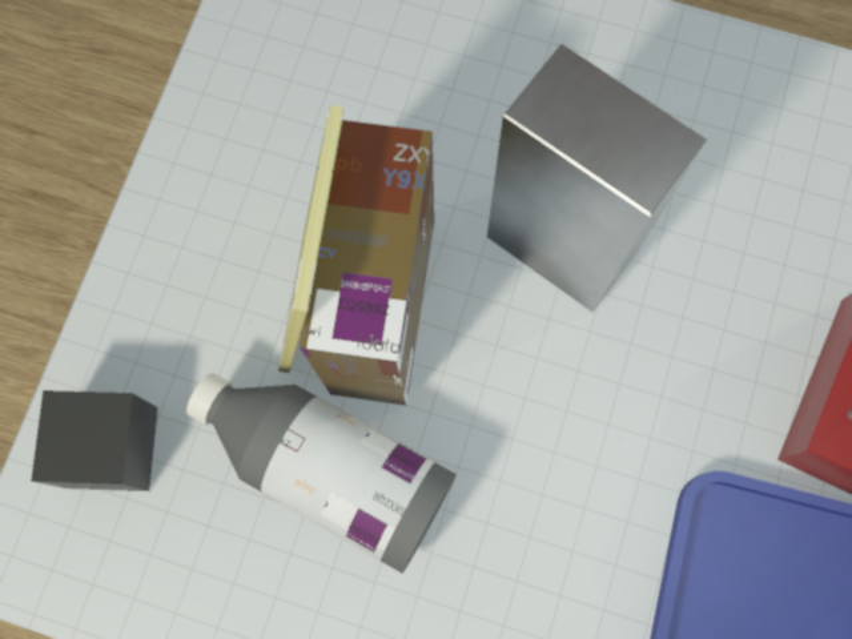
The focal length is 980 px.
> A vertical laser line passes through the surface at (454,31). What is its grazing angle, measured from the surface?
90 deg.
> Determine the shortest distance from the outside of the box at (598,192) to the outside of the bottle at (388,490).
14.2 centimetres.
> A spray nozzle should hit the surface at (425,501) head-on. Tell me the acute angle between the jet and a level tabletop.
75 deg.
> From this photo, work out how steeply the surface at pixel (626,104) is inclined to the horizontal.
0 deg.
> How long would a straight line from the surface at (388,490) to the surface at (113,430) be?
16.8 centimetres.
